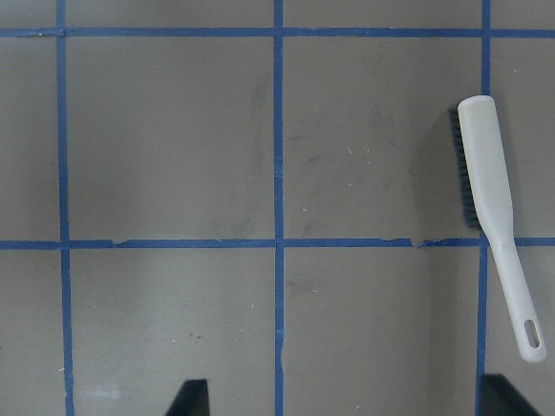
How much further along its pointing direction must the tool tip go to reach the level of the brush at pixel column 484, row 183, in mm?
310 mm

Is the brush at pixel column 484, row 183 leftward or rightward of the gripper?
right

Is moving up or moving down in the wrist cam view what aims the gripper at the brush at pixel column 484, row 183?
up

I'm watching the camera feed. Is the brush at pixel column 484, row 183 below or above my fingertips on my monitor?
above

